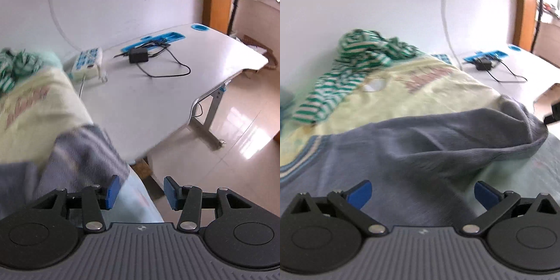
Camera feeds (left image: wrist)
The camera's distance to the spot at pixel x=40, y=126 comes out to 22.9 cm.
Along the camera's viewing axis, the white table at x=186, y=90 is 41.8 cm out.
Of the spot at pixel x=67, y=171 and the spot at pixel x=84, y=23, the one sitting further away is the spot at pixel x=84, y=23.
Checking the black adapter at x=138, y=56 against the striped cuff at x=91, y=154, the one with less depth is the striped cuff.
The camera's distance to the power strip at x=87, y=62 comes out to 49.1 cm.
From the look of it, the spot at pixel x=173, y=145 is 104.7 cm from the camera.
